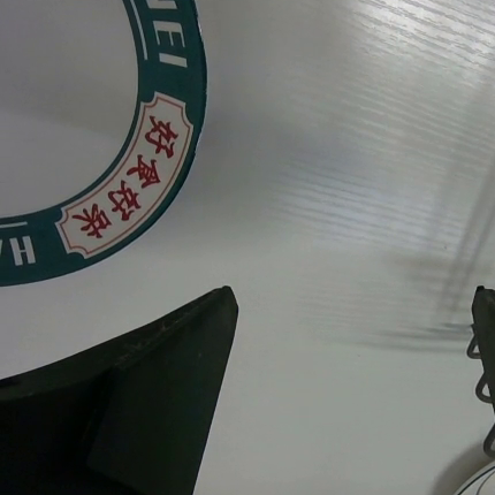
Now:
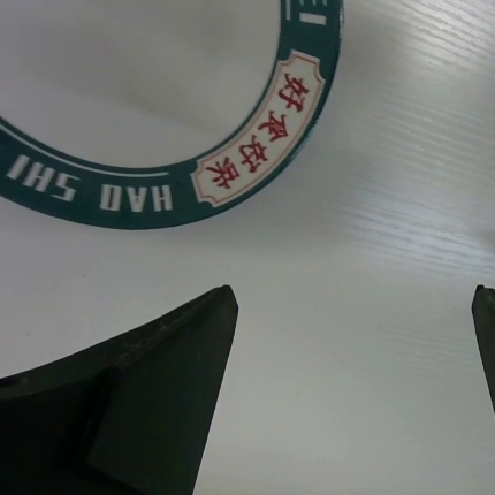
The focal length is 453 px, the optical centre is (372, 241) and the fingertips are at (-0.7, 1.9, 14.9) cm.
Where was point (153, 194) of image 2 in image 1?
[13, 247]
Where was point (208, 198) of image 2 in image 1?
[78, 249]
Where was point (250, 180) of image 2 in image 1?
[123, 228]
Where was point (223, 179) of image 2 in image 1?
[93, 227]
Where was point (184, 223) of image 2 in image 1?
[53, 277]
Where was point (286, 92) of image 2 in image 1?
[153, 136]
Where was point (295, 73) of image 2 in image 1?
[161, 116]
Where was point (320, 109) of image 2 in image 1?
[192, 156]
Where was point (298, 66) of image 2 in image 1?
[163, 109]
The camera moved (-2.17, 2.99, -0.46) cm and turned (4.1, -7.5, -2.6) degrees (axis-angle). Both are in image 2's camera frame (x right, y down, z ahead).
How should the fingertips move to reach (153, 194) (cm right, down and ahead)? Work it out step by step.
In image 1: (13, 247)
Lens distortion: small
Without the rotation = (13, 247) rotated by (-4.1, 7.5, 2.6) degrees = (100, 264)
Shift in y = 264 − 194 = 70 px
Pixels from centre = 264 − 241 = 23 px
Depth = (focal length × move down − pixels from centre × move ahead) ÷ shift = (453 × 2.99 − 23 × (-0.46)) ÷ 70 = (1354.47 − (-10.58)) ÷ 70 = 1365.05 ÷ 70 = 19.5 cm
Right of the camera = (x − centre x) × depth ÷ focal length = (153 − 372) × 19.5 ÷ 453 = -9.4 cm
Down from the camera = (y − centre y) × depth ÷ focal length = (194 − 241) × 19.5 ÷ 453 = -2.0 cm
From the fingertips = (right, down, depth) − fingertips = (-9.4, -2.0, 19.5) − (-0.7, 1.9, 14.9) = (-8.7, -3.9, 4.6) cm
Would the fingertips close on that exact spot? no
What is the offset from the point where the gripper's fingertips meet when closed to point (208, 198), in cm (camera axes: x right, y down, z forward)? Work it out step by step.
In image 1: (78, 249)
Lens distortion: small
Without the rotation = (78, 249) rotated by (-4.1, 7.5, 2.6) degrees = (155, 269)
Shift in y = 269 − 198 = 71 px
Pixels from centre = 269 − 241 = 28 px
Depth = (focal length × move down − pixels from centre × move ahead) ÷ shift = (453 × 2.99 − 28 × (-0.46)) ÷ 71 = (1354.47 − (-12.88)) ÷ 71 = 1367.35 ÷ 71 = 19.3 cm
Right of the camera = (x − centre x) × depth ÷ focal length = (208 − 372) × 19.3 ÷ 453 = -7.0 cm
Down from the camera = (y − centre y) × depth ÷ focal length = (198 − 241) × 19.3 ÷ 453 = -1.8 cm
From the fingertips = (right, down, depth) − fingertips = (-7.0, -1.8, 19.3) − (-0.7, 1.9, 14.9) = (-6.3, -3.7, 4.4) cm
Would the fingertips close on that exact spot? no
